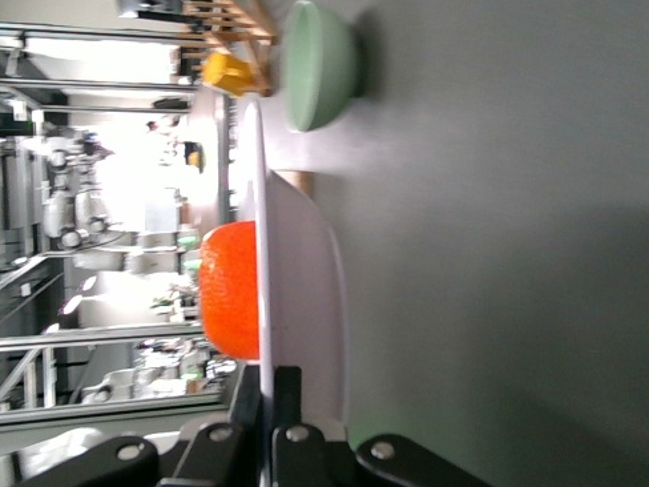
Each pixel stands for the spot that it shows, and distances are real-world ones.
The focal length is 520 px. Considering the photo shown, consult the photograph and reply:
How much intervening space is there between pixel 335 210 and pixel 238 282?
399 millimetres

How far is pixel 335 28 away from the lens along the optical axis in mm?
486

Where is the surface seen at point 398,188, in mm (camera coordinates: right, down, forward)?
(63, -48, 447)

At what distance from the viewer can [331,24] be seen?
19.04 inches

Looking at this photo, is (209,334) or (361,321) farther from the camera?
(361,321)

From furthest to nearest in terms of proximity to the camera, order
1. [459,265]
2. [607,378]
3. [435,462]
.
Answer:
[459,265], [607,378], [435,462]

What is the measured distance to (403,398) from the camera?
1.480 feet

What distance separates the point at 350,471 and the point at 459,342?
26.3 cm

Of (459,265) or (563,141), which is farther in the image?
(459,265)

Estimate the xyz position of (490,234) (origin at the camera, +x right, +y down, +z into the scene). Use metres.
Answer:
(0.102, -0.006, 0.324)

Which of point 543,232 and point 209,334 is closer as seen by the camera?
point 209,334

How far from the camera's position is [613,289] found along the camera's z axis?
0.782 feet

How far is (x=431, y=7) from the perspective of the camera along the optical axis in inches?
15.02

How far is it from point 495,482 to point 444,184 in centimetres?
19.6

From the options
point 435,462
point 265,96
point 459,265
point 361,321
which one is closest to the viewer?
point 435,462

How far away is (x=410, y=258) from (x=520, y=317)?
0.459 ft

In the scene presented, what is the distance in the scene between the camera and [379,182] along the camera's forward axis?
1.590 ft

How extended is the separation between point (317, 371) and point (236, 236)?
0.083 meters

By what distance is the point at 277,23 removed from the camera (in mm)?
880

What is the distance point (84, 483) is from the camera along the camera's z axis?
0.332 ft

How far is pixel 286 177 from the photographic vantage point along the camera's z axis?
0.784 m

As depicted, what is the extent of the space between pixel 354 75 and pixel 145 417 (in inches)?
47.65

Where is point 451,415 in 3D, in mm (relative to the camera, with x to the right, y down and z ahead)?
(90, 122, 376)
